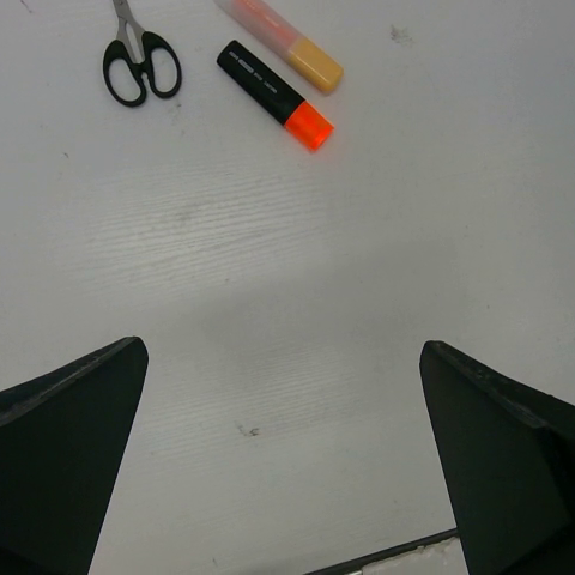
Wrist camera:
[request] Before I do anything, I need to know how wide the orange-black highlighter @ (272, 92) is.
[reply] About 2.5 centimetres.
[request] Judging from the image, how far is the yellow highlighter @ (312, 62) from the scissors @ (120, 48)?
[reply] About 14.9 centimetres.
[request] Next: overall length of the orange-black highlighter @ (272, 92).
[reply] About 10.4 centimetres.
